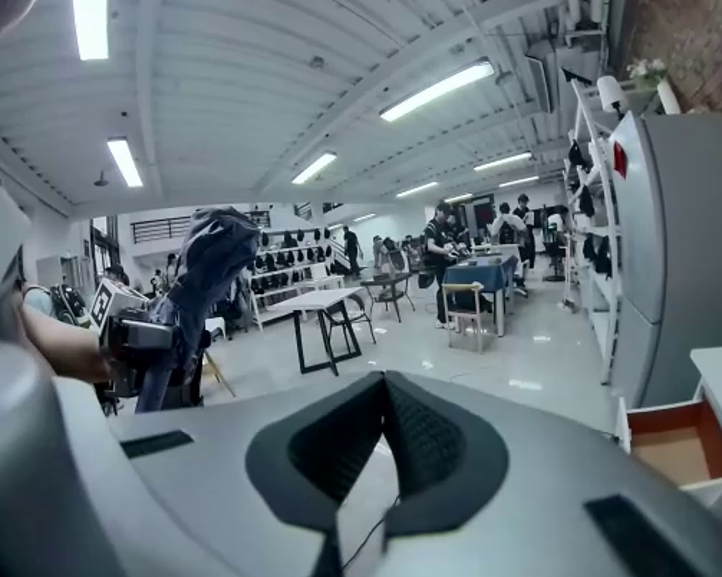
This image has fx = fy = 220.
Please identify which of the umbrella located at (207, 264) and the surface at (547, 309) is nearest the camera.
the umbrella located at (207, 264)

Please identify which of the surface at (395, 69) and the surface at (299, 111) is nearest the camera.
the surface at (395, 69)

Please identify which of the surface at (564, 190) and the surface at (243, 138) is nearest the camera.
the surface at (243, 138)

